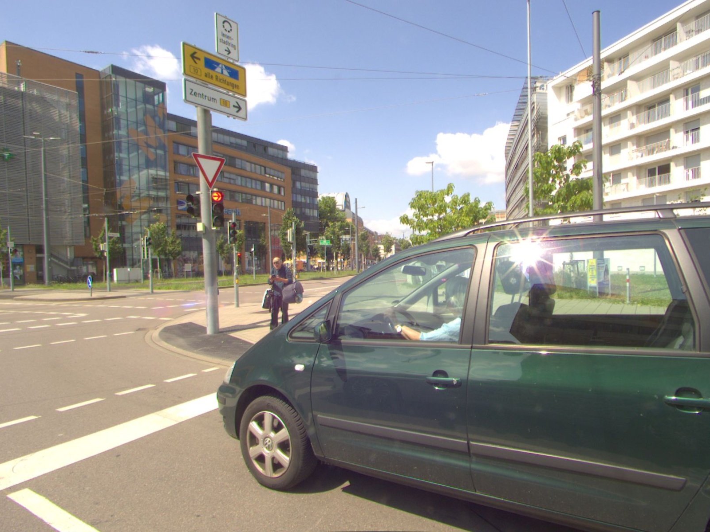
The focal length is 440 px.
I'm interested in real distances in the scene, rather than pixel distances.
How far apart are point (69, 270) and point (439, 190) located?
53061mm

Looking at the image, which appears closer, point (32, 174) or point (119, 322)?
point (119, 322)

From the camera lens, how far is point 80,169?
5918 cm

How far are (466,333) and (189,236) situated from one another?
261 feet

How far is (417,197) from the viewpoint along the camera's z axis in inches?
1036

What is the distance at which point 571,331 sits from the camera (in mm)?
3388

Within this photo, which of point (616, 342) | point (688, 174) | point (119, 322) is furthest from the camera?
point (688, 174)

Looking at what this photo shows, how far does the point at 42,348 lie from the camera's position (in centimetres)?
888

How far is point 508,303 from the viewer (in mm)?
2364

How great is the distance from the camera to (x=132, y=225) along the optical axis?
67.4 meters

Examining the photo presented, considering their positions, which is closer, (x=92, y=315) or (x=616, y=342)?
(x=616, y=342)

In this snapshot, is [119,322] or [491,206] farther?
[491,206]

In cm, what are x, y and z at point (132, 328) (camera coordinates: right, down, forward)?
(-583, 159, 1176)

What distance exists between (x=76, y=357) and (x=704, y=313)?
30.1 ft

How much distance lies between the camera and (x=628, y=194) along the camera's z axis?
3984 centimetres

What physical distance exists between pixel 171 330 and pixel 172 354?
3247mm

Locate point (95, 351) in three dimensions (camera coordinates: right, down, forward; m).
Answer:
(-4.98, 1.59, 8.65)

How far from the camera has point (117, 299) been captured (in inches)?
844

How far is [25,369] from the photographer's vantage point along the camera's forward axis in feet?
22.9

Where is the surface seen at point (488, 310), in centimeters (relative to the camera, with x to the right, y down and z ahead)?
(70, 22, 222)

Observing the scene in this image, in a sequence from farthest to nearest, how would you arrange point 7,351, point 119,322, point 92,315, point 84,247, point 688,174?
point 84,247, point 688,174, point 92,315, point 119,322, point 7,351

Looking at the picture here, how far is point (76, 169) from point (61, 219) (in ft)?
21.8

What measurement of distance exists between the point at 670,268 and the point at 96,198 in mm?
74414
